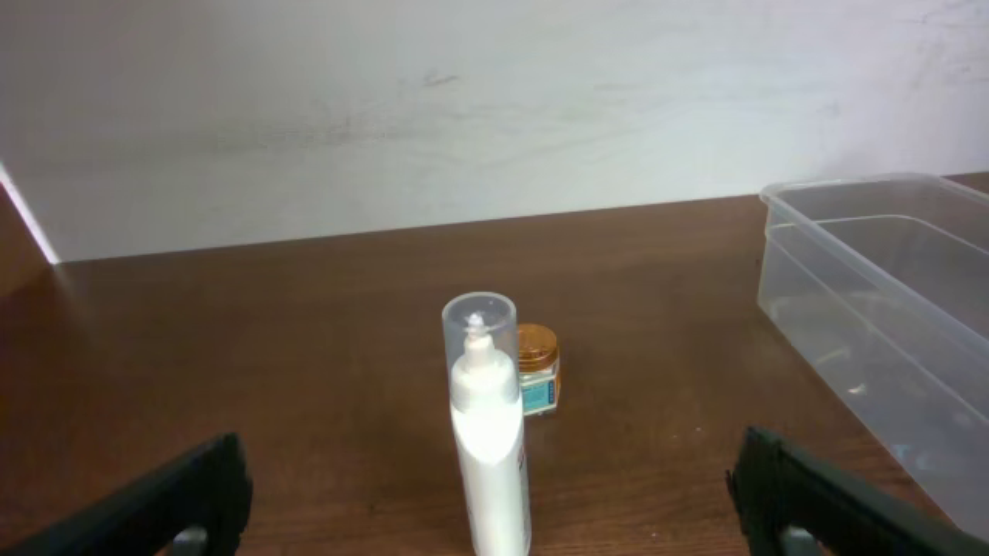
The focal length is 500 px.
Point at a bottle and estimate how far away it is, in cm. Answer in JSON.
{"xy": [479, 314], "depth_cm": 19.2}
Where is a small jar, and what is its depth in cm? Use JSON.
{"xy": [536, 339], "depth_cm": 31.8}
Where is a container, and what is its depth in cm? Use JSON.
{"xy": [873, 284], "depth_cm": 27.7}
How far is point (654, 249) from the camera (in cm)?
52.6
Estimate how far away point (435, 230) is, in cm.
62.1
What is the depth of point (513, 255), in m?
0.54
